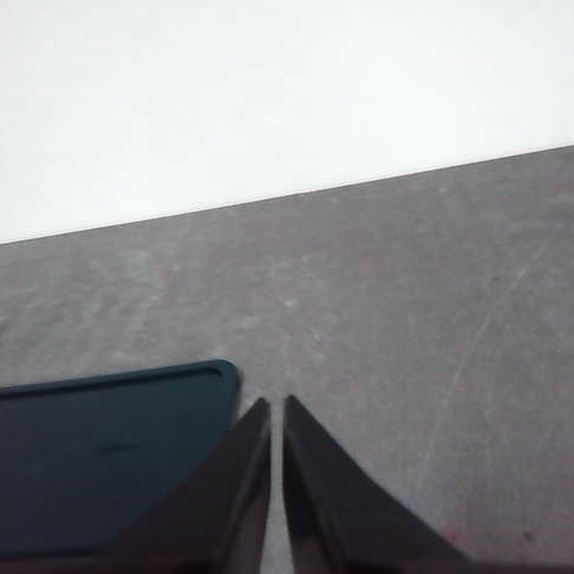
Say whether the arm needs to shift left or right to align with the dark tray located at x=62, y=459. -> left
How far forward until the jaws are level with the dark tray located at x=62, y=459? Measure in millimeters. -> 215
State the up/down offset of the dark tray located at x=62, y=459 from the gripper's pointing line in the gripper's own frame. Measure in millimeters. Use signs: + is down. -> 187
